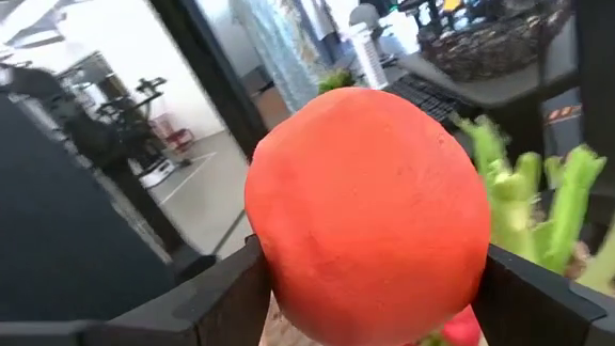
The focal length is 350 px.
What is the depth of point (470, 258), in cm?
8.1
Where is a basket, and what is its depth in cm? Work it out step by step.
Location: (483, 52)
Opposite edges: (494, 23), (508, 73)
Apparent size = sqrt((508 - 494)^2 + (73 - 23)^2) = 52 px
Physical size ≈ 10.1 cm
Distance = focal length * physical size / apparent size = 350 * 10.1 / 52 = 68.0 cm
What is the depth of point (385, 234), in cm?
7.4
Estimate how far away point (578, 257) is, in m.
0.249
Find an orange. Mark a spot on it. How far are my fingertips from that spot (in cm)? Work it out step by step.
Where the fingertips would meet: pixel (372, 249), depth ≈ 10.9 cm
Orange: pixel (366, 194), depth ≈ 7.5 cm
Ahead = object depth - fingertip depth = 7.5 - 10.9 = -3.4 cm
Right of the fingertips ≈ -0.4 cm
Down from the fingertips ≈ -1.8 cm
Distance = sqrt(ahead^2 + right^2 + down^2) = sqrt((-3.4)^2 + (-0.4)^2 + (-1.8)^2) = 3.9 cm
